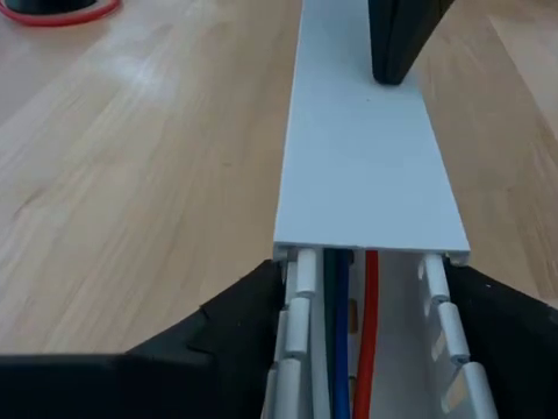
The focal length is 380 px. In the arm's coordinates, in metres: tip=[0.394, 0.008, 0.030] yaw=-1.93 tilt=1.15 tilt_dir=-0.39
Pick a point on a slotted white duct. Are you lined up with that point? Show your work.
Slotted white duct: pixel (407, 338)
Spot straight below the gripper: (366, 278)
Offset right in the picture ≈ 0.019 m
Offset up in the picture ≈ -0.002 m
Picture right, in the arm's axes = (cos(yaw), sin(yaw)) = (cos(-1.93), sin(-1.93)) = (-0.352, -0.936)
Picture up, in the arm's axes = (-sin(yaw), cos(yaw)) = (0.936, -0.352)
Move = offset right × picture right + offset up × picture up = 0.019 × (-0.352, -0.936) + (-0.002) × (0.936, -0.352) = (-0.009, -0.017) m
New position = tip + move = (0.394, 0.008) + (-0.009, -0.017) = (0.385, -0.009) m
Length of the move = √((-0.009)² + (-0.017)²) = 0.019 m
Lined up (within 0.02 m)? 0.019 < 0.02, so yes
